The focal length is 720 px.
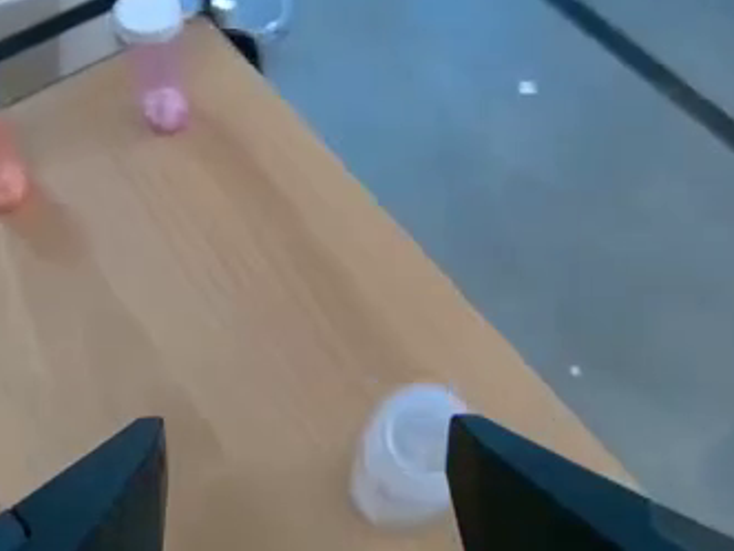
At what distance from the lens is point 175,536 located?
23.9 centimetres

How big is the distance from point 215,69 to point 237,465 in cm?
19.6

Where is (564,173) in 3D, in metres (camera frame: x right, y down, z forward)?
(0.424, -0.220, 1.686)

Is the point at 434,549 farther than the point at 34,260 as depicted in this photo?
No

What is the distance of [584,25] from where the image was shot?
193.6 cm

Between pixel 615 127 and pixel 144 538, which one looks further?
pixel 615 127

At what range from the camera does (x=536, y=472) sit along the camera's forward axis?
0.285 feet

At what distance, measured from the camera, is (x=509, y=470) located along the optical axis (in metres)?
0.088

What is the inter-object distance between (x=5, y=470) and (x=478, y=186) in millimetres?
1469

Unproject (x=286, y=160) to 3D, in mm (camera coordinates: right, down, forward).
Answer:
(-37, -52, 327)

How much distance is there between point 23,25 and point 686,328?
1421 mm

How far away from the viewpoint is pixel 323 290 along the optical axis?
0.971ft

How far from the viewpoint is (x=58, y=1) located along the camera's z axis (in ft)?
1.253

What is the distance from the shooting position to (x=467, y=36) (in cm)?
187.0

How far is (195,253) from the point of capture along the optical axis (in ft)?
0.974

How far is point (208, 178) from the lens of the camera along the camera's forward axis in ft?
1.040

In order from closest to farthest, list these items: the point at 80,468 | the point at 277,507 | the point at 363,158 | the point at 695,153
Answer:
the point at 80,468 < the point at 277,507 < the point at 363,158 < the point at 695,153

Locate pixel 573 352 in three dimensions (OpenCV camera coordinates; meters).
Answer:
(0.392, 0.153, 1.465)

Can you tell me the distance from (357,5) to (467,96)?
38.8 centimetres

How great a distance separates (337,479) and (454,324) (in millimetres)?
80

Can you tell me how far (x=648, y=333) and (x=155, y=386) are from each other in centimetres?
139.4

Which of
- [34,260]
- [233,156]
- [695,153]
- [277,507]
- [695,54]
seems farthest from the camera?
[695,54]

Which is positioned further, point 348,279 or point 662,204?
point 662,204
